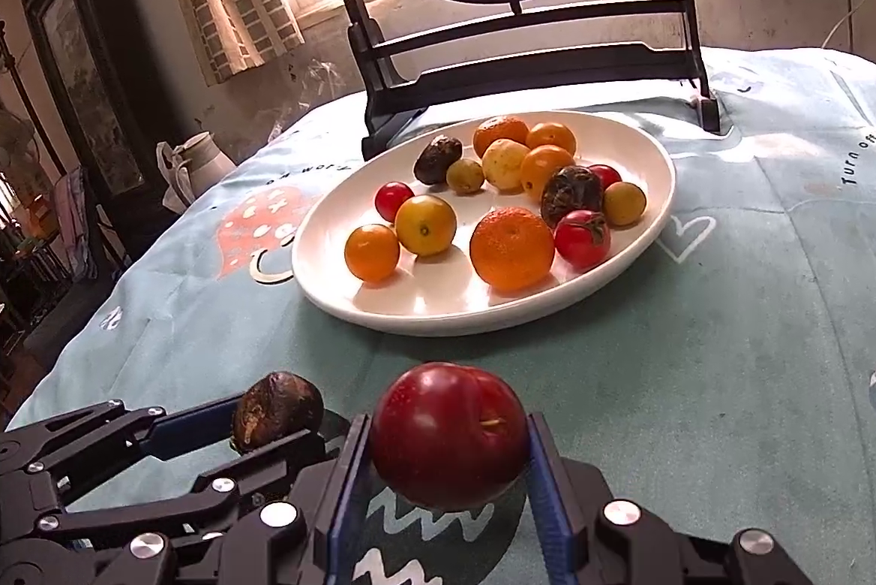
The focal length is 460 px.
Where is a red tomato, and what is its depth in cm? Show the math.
Position in the image: (580, 234)
Edges: (555, 240), (610, 240)
Apparent span = 610 - 555 = 55 px
Physical span: about 2.8 cm
Depth = focal length * physical span / apparent span = 460 * 2.8 / 55 = 23.4 cm
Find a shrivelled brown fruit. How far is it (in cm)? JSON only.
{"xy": [280, 404], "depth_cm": 16.7}
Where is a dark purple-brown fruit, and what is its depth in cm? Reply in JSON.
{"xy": [572, 187], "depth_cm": 25.0}
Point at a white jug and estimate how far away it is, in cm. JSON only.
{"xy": [193, 167], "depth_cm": 92.7}
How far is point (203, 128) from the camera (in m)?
1.390
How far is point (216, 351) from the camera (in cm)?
29.0
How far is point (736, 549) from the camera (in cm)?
6.3
